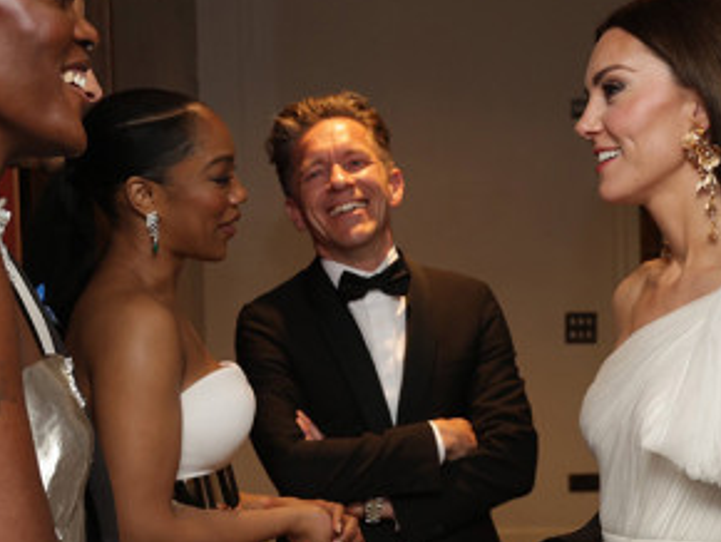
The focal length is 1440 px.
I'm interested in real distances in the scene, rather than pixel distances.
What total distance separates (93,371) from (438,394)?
1.03 metres

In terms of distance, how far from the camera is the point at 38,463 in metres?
1.39

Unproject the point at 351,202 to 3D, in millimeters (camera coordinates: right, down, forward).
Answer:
(-18, -155, 3290)

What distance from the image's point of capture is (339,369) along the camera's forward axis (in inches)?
126

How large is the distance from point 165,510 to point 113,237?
531 mm

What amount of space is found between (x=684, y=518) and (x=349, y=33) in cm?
673

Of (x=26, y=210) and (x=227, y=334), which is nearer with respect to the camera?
(x=26, y=210)

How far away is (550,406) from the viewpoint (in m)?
8.61

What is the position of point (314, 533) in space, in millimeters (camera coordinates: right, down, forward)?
(-84, 486, 2675)

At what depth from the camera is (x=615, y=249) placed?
8572 millimetres

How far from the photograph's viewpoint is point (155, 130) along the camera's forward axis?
2.64 m

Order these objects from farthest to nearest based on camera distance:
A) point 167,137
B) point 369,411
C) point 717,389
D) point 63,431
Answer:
1. point 369,411
2. point 167,137
3. point 717,389
4. point 63,431

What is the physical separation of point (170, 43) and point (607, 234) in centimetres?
289

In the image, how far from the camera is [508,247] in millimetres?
8652

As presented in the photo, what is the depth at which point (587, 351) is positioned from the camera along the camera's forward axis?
862 cm

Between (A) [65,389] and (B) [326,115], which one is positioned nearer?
(A) [65,389]

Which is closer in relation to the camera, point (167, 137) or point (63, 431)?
point (63, 431)

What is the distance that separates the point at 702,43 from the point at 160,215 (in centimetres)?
99

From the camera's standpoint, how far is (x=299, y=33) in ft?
28.7

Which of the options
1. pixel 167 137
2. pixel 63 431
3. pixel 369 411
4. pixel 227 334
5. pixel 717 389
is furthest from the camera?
pixel 227 334

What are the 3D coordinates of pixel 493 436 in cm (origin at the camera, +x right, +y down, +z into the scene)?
(29, 36, 312)

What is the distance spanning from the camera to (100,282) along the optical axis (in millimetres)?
2496

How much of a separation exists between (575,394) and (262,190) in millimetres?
2245
